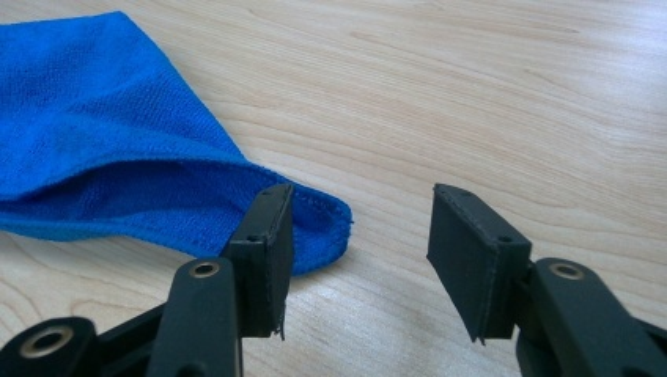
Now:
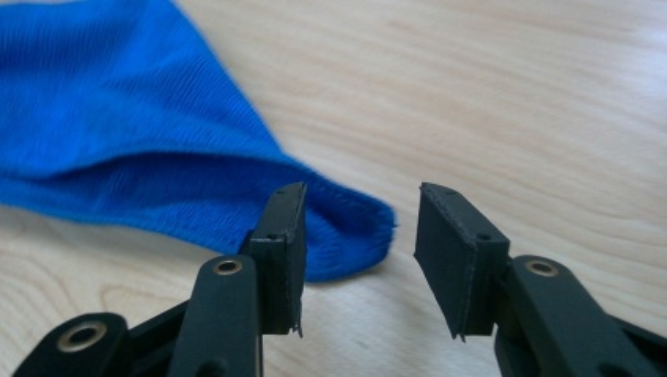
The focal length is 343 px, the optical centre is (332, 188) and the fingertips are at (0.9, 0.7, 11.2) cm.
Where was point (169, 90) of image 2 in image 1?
[134, 108]
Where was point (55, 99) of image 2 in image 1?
[24, 124]
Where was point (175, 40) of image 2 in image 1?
[138, 59]
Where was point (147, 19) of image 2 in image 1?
[109, 42]
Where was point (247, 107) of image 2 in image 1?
[211, 121]
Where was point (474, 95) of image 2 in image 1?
[428, 98]
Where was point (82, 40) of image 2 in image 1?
[46, 66]
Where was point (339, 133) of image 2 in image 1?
[301, 141]
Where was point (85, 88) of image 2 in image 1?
[52, 112]
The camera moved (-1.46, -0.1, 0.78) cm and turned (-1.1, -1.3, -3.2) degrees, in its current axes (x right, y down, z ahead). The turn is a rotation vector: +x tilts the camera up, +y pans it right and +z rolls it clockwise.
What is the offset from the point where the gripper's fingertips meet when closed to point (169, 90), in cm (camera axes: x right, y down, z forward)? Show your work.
Same point in image 1: (134, 108)
Lens distortion: small
With the camera's turn undone = (134, 108) rotated by (1.1, 1.3, 3.2) degrees = (148, 91)
Disparity in x = 148 - 169 = -21 px
Pixels from centre = 148 - 332 = -184 px
Depth = (focal length · move right - pixels from centre · move ahead) / disparity = (343 · (-1.46) - (-184) · 0.78) / (-21) = (-500.78 - (-143.52)) / (-21) = -357.26 / (-21) = 17.0 cm
Right of the camera = (x - centre x) · depth / focal length = (169 - 332) · 17.0 / 343 = -8.1 cm
Down from the camera = (y - centre y) · depth / focal length = (90 - 188) · 17.0 / 343 = -4.9 cm
From the fingertips = (right, down, depth) - fingertips = (-8.1, -4.9, 17.0) - (0.9, 0.7, 11.2) = (-9.0, -5.6, 5.8) cm
Would the fingertips close on that exact spot? no
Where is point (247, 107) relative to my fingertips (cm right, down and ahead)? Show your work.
Same point in image 1: (211, 121)
Lens distortion: small
With the camera's turn undone = (211, 121) rotated by (1.1, 1.3, 3.2) degrees = (223, 108)
Disparity in x = 223 - 247 = -24 px
Pixels from centre = 223 - 332 = -109 px
Depth = (focal length · move right - pixels from centre · move ahead) / disparity = (343 · (-1.46) - (-109) · 0.78) / (-24) = (-500.78 - (-85.02)) / (-24) = -415.76 / (-24) = 17.3 cm
Right of the camera = (x - centre x) · depth / focal length = (247 - 332) · 17.3 / 343 = -4.3 cm
Down from the camera = (y - centre y) · depth / focal length = (107 - 188) · 17.3 / 343 = -4.1 cm
From the fingertips = (right, down, depth) - fingertips = (-4.3, -4.1, 17.3) - (0.9, 0.7, 11.2) = (-5.2, -4.8, 6.1) cm
Would the fingertips close on that exact spot? no
